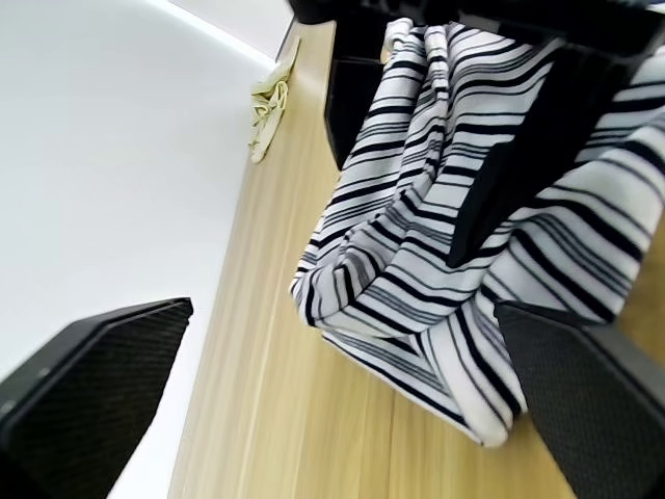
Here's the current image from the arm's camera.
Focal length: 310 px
Q1. Is the surface at (35, 97) or the surface at (429, 71) the nearer one?
A1. the surface at (429, 71)

Q2. Is the surface at (615, 90) or the surface at (316, 282) the nearer one?
A2. the surface at (615, 90)

Q3. Is the surface at (437, 52) or the surface at (262, 49) the nearer one?
A3. the surface at (437, 52)

Q4. what is distance of the surface at (391, 474) to the camera
A4. around 166 mm

Q5. Measure the straight-line distance from the surface at (437, 52) to the surface at (262, 49).
A5. around 833 mm

